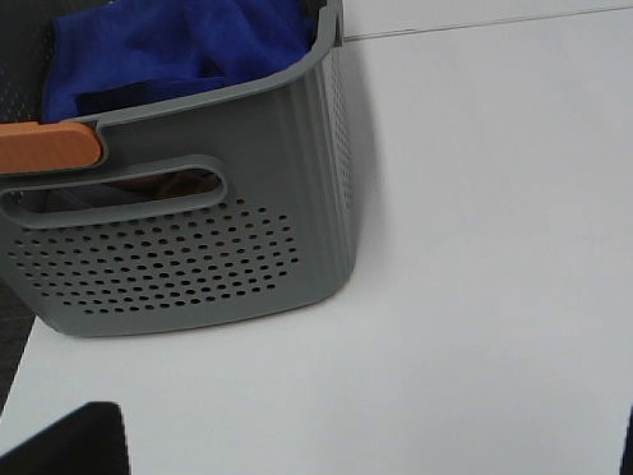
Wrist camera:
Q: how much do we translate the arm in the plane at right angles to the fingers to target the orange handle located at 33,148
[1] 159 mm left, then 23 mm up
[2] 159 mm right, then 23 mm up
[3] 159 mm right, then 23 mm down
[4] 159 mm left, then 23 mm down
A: 1
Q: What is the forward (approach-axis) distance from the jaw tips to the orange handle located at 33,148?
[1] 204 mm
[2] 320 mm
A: 1
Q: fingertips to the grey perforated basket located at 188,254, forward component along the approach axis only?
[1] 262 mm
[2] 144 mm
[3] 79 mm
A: 1
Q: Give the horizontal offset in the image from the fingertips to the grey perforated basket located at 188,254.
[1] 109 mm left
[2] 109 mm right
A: 1
